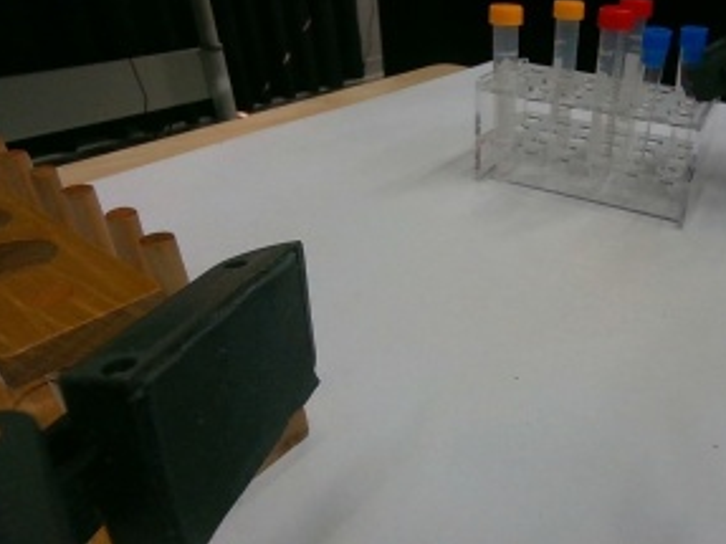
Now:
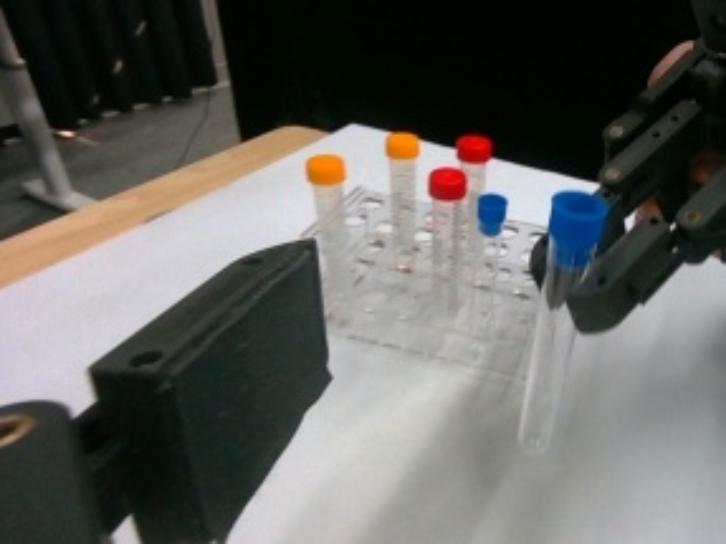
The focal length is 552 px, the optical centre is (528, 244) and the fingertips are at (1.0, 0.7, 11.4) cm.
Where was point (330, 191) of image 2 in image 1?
[507, 32]
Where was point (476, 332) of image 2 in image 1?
[633, 170]
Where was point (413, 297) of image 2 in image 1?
[574, 138]
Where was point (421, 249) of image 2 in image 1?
[584, 88]
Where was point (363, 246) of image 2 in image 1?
[529, 93]
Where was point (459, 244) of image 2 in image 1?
[622, 74]
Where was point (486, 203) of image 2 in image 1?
[652, 31]
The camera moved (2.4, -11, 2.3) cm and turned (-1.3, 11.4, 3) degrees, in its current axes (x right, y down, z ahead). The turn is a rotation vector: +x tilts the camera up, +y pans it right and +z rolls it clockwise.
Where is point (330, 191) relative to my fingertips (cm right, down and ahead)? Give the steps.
Same point in image 1: (507, 32)
Lens distortion: small
Without the rotation = (507, 32) rotated by (1.3, -11.4, -3) degrees = (382, 15)
Parallax in y = 15 - 191 = -176 px
Pixels from centre = 15 - 244 = -229 px
Depth = (focal length * move down - pixels from centre * move ahead) / parallax = (552 * (-11) - (-229) * 2.3) / (-176) = (-6072 - (-526.7)) / (-176) = -5545.3 / (-176) = 31.5 cm
Right of the camera = (x - centre x) * depth / focal length = (330 - 528) * 31.5 / 552 = -11.3 cm
Down from the camera = (y - centre y) * depth / focal length = (191 - 244) * 31.5 / 552 = -3.0 cm
From the fingertips = (right, down, depth) - fingertips = (-11.3, -3.0, 31.5) - (1.0, 0.7, 11.4) = (-12.3, -3.7, 20.1) cm
Is that point where the fingertips would close? no
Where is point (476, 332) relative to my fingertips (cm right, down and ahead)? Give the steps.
Same point in image 1: (633, 170)
Lens distortion: small
Without the rotation = (633, 170) rotated by (1.3, -11.4, -3) degrees = (518, 156)
Parallax in y = 156 - 332 = -176 px
Pixels from centre = 156 - 244 = -88 px
Depth = (focal length * move down - pixels from centre * move ahead) / parallax = (552 * (-11) - (-88) * 2.3) / (-176) = (-6072 - (-202.4)) / (-176) = -5869.6 / (-176) = 33.4 cm
Right of the camera = (x - centre x) * depth / focal length = (476 - 528) * 33.4 / 552 = -3.1 cm
Down from the camera = (y - centre y) * depth / focal length = (332 - 244) * 33.4 / 552 = 5.3 cm
From the fingertips = (right, down, depth) - fingertips = (-3.1, 5.3, 33.4) - (1.0, 0.7, 11.4) = (-4.1, 4.6, 22.0) cm
Is that point where the fingertips would close? no
